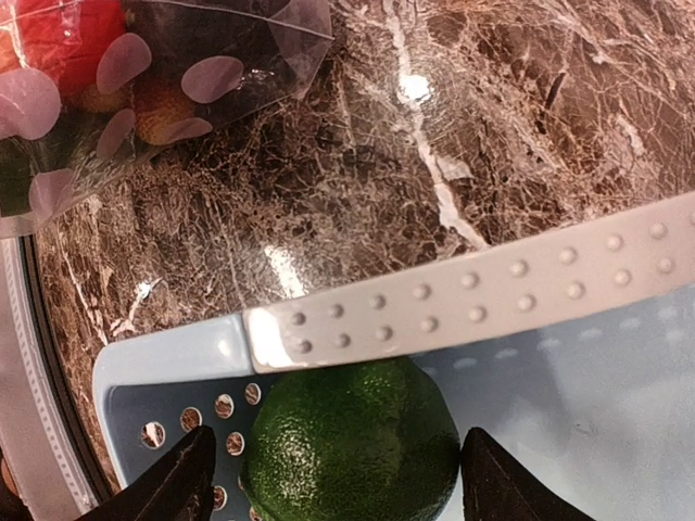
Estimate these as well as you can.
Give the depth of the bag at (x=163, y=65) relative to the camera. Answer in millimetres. The bag at (x=163, y=65) sits about 115 millimetres away.
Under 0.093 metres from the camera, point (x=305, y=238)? no
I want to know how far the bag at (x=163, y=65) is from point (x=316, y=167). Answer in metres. Looks like 0.074 metres.
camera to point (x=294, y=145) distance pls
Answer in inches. Approximately 6.0 inches.
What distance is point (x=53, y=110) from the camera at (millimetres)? Approximately 93 millimetres.
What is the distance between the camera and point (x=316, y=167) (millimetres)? Maybe 148 millimetres.
